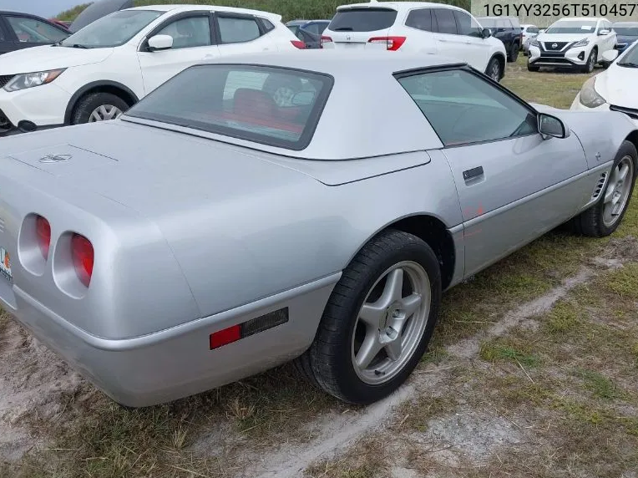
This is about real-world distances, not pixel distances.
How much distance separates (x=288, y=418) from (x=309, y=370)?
0.81 feet

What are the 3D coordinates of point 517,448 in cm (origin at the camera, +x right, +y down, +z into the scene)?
(75, 79, 228)

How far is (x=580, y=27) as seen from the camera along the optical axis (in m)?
17.4

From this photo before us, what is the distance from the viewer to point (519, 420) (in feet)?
8.01

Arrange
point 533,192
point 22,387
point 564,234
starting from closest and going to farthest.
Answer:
point 22,387 < point 533,192 < point 564,234

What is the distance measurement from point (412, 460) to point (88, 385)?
1.40 meters

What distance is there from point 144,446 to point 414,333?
1.20 metres

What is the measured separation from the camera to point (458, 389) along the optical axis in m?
2.64

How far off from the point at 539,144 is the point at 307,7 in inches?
1363

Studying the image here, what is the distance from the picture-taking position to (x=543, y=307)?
3.38m

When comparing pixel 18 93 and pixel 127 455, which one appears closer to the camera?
pixel 127 455

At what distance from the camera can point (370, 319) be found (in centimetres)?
238

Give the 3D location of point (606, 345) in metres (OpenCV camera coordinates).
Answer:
(1.41, 0.52, 2.99)

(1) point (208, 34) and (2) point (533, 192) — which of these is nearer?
(2) point (533, 192)

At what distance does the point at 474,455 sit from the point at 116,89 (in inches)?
217

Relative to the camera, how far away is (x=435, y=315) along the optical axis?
2.70m

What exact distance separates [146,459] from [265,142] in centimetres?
129

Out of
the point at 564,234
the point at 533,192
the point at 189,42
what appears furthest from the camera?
the point at 189,42

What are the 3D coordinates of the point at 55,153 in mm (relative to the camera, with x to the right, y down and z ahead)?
(-1028, -334, 2368)

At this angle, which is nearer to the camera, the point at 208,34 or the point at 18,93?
the point at 18,93

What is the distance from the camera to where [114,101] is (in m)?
6.43

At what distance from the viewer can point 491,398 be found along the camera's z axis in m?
2.59

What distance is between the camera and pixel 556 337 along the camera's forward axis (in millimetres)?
3077
